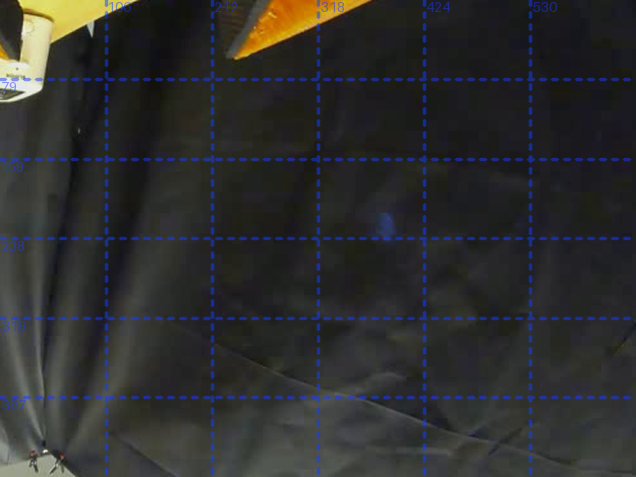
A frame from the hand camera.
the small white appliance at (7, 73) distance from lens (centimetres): 45
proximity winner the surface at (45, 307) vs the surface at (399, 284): surface at (399, 284)
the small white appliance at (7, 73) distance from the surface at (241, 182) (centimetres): 43
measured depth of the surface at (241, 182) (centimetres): 62
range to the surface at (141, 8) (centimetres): 68
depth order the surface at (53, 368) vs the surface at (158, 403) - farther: surface at (53, 368)
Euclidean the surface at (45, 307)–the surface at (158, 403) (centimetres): 42
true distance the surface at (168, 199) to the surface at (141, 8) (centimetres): 48
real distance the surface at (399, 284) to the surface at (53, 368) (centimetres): 89
